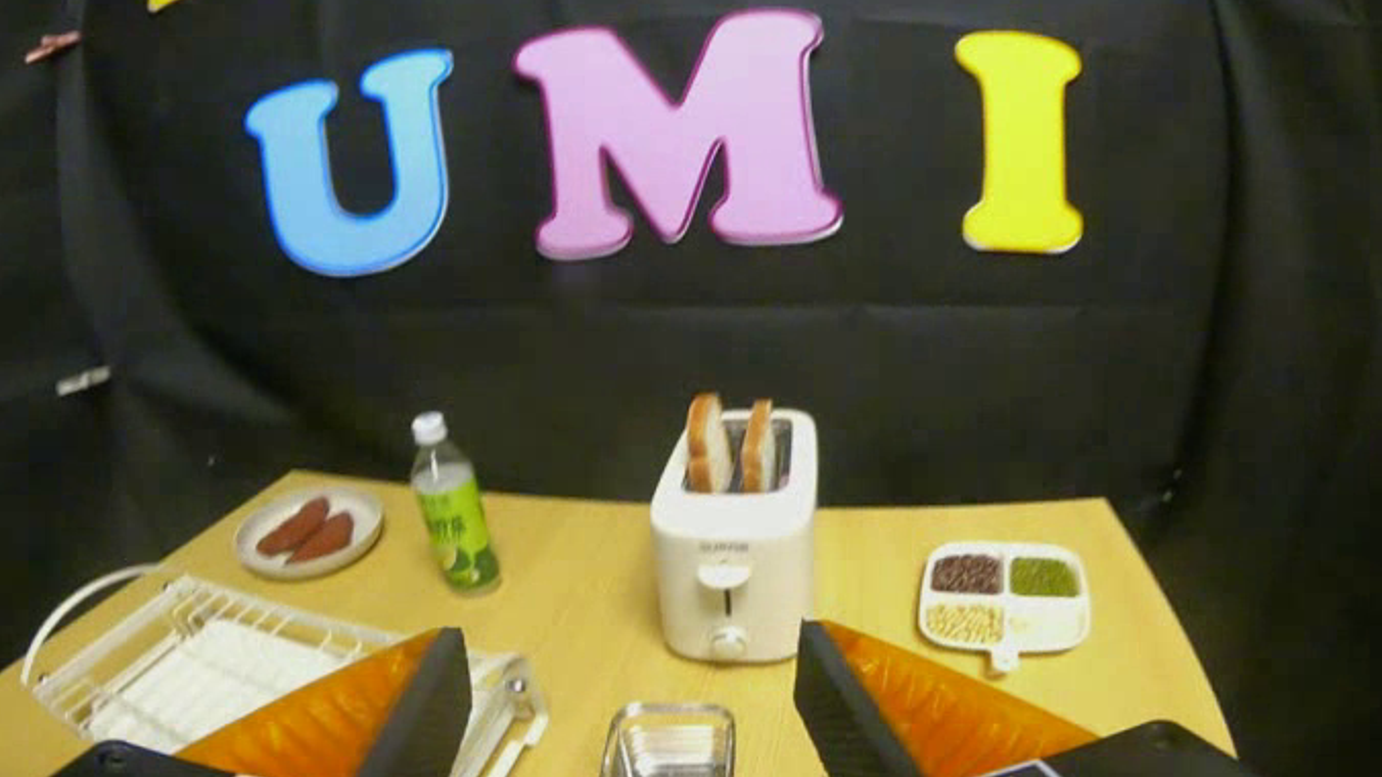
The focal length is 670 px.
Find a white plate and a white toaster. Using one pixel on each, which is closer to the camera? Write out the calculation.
White plate: pixel (348, 497), depth ~ 80.3 cm
White toaster: pixel (730, 534), depth ~ 44.0 cm
Comparison: 44.0 < 80.3
Closer: white toaster
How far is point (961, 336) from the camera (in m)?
0.71
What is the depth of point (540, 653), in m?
0.53
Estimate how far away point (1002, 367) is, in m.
0.71
